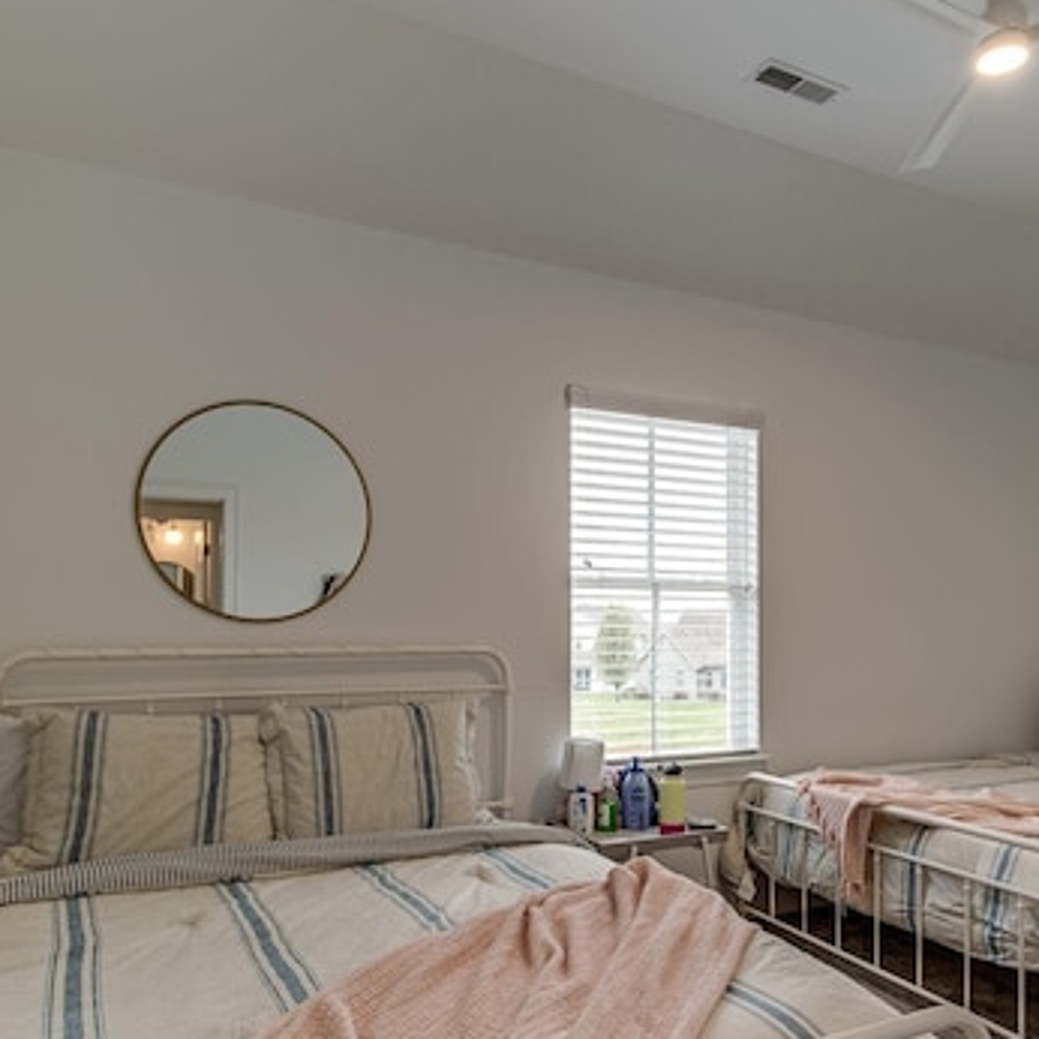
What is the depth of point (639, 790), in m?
3.12
